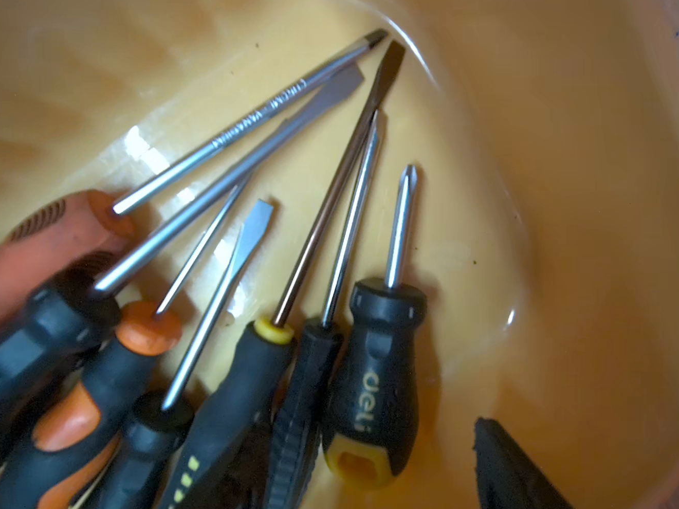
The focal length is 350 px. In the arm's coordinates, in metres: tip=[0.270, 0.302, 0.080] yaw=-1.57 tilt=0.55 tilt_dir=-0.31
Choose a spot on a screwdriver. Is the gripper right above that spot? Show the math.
Screwdriver: pixel (371, 403)
Spot straight below the gripper: (355, 394)
Gap right in the image ~ 0.006 m
Gap up in the image ~ -0.002 m
Image right, in the arm's axes = (cos(yaw), sin(yaw)) = (cos(-1.57), sin(-1.57)) = (0.001, -1.000)
Image up, in the arm's axes = (-sin(yaw), cos(yaw)) = (1.000, 0.001)
Move = gap right * image right + gap up * image up = 0.006 * (0.001, -1.000) + (-0.002) * (1.000, 0.001) = (-0.002, -0.006) m
New position = tip + move = (0.270, 0.302) + (-0.002, -0.006) = (0.268, 0.296) m
Distance to move = sqrt((-0.002)**2 + (-0.006)**2) = 0.006 m
Lined up (within 0.02 m)? 0.006 < 0.02, so yes
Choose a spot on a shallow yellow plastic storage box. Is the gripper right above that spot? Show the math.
Shallow yellow plastic storage box: pixel (73, 60)
Spot straight below the gripper: (355, 394)
Gap right in the image ~ -0.096 m
Gap up in the image ~ 0.109 m
Image right, in the arm's axes = (cos(yaw), sin(yaw)) = (cos(-1.57), sin(-1.57)) = (0.001, -1.000)
Image up, in the arm's axes = (-sin(yaw), cos(yaw)) = (1.000, 0.001)
Move = gap right * image right + gap up * image up = -0.096 * (0.001, -1.000) + 0.109 * (1.000, 0.001) = (0.109, 0.096) m
New position = tip + move = (0.270, 0.302) + (0.109, 0.096) = (0.379, 0.398) m
Distance to move = sqrt(0.109**2 + 0.096**2) = 0.145 m
Lined up (within 0.02 m)? 0.145 >= 0.02, so no
